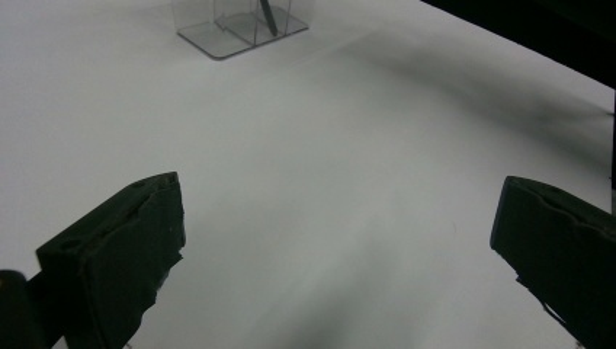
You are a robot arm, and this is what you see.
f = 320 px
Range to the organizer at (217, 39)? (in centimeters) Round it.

Approximately 28 cm

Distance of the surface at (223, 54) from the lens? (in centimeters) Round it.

Approximately 27 cm

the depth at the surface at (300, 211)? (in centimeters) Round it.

Approximately 18 cm

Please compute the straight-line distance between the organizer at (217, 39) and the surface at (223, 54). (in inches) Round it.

Approximately 1 in

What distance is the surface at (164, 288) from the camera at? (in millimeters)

Approximately 140 mm

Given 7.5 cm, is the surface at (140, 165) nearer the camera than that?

Nope

